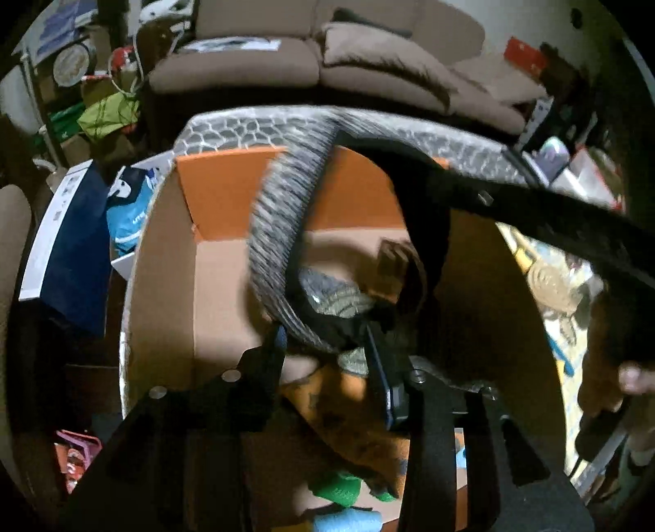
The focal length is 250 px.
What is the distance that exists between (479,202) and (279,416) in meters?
0.18

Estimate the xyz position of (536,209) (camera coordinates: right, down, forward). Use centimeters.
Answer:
(7.3, -1.9, 6.3)

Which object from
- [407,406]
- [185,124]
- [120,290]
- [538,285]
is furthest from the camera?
[185,124]

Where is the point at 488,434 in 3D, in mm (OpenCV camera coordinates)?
(44, 47, 46)

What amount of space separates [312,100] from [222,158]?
2.682 feet

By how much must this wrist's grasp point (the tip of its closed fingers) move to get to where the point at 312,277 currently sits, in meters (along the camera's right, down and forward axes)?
(-0.010, -0.023, 0.078)

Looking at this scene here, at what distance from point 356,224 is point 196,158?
16.1 centimetres

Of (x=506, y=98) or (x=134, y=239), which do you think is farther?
(x=506, y=98)

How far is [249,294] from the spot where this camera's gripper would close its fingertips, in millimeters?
94

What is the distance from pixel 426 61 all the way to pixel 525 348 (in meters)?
0.99

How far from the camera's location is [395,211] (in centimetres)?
24.3

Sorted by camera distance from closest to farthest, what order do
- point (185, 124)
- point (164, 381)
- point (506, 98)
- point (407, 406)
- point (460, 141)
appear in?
point (407, 406), point (164, 381), point (460, 141), point (185, 124), point (506, 98)

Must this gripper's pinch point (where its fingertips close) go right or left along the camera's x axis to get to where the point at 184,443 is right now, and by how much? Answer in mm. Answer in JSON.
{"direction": "left", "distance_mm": 41}

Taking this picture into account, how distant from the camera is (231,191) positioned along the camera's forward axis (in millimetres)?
182

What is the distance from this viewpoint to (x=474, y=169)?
1.309ft

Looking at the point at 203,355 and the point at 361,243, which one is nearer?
the point at 203,355

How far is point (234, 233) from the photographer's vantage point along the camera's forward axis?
0.718 ft

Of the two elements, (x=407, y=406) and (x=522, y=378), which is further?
(x=522, y=378)

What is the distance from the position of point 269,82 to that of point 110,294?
0.82 meters

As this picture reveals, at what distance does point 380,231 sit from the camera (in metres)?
0.26

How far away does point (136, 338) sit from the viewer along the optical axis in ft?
0.30

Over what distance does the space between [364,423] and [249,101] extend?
94.6cm

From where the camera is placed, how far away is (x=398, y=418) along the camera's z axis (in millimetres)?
61

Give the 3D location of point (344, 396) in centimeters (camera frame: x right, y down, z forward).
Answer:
(1.2, 8.6, 14.6)

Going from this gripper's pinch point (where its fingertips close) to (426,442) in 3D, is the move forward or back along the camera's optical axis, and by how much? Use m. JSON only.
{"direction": "back", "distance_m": 0.083}

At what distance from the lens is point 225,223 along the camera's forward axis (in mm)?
207

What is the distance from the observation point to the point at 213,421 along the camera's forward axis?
2.17 inches
